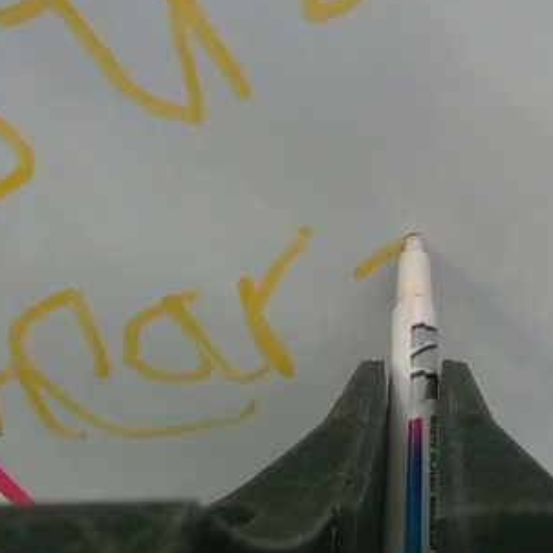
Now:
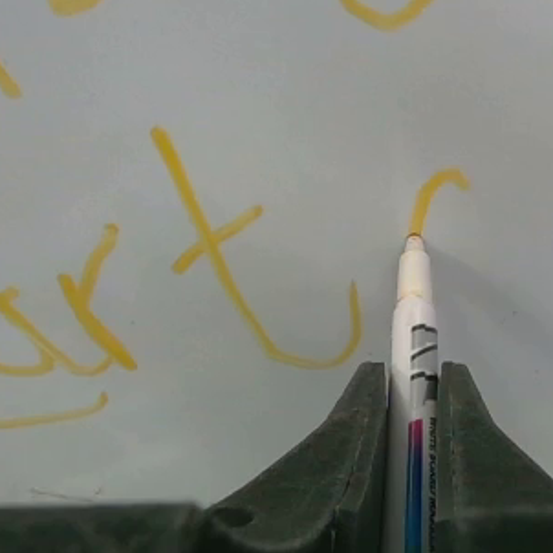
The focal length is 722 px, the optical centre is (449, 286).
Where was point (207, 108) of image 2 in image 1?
[426, 116]
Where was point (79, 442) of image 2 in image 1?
[216, 451]
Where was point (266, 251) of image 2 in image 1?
[448, 257]
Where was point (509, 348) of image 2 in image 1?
out of view
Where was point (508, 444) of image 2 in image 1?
on the gripper
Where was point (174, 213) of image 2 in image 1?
[370, 217]
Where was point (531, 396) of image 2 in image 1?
out of view
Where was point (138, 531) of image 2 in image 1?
on the gripper
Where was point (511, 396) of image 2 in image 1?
out of view
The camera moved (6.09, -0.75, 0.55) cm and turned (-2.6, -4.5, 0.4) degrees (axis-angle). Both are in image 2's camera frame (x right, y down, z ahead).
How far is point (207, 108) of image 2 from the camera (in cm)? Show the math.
Same point in image 1: (426, 116)
Lens distortion: small
Corrected for the turn = (426, 116) rotated by (2.6, 4.5, -0.4) degrees = (481, 81)
Disparity in x = 481 - 207 = 274 px
Pixels from centre = 481 - 449 = 32 px
Depth = (focal length * move right - pixels from centre * move ahead) / disparity = (722 * 6.09 - 32 * 0.55) / 274 = (4396.98 - 17.6) / 274 = 4379.38 / 274 = 16.0 cm
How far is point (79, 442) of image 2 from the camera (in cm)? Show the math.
Same point in image 1: (216, 451)
Lens distortion: small
Corrected for the turn = (216, 451) rotated by (2.6, 4.5, -0.4) degrees = (280, 415)
Disparity in x = 280 - 79 = 201 px
Pixels from centre = 280 - 449 = -169 px
Depth = (focal length * move right - pixels from centre * move ahead) / disparity = (722 * 6.09 - (-169) * 0.55) / 201 = (4396.98 - (-92.95)) / 201 = 4489.93 / 201 = 22.3 cm
